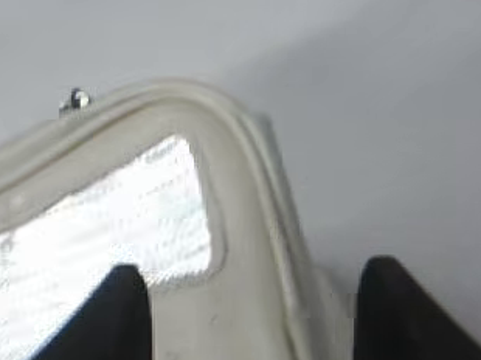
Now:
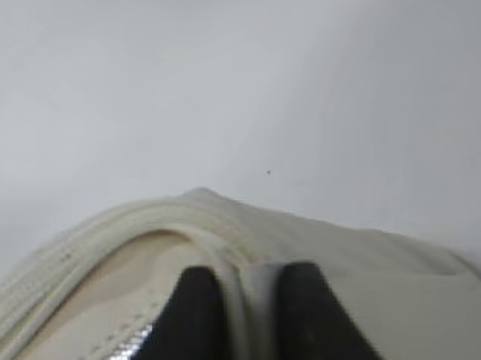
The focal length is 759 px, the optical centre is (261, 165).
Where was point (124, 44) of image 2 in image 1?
[15, 101]
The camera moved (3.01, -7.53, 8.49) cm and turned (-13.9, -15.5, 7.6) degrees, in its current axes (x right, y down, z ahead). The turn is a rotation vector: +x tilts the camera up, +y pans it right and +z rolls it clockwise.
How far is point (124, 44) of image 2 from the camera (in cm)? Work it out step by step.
Match in image 1: (15, 101)
Lens distortion: small
Without the rotation = (15, 101) rotated by (13.9, 15.5, -7.6) degrees = (204, -64)
Parallax in y = -64 - 44 = -108 px
Pixels from centre = -64 - 165 = -229 px
Depth = (focal length × move down - pixels from centre × move ahead) / parallax = (759 × (-7.53) - (-229) × 8.49) / (-108) = (-5715.27 - (-1944.21)) / (-108) = -3771.06 / (-108) = 34.9 cm
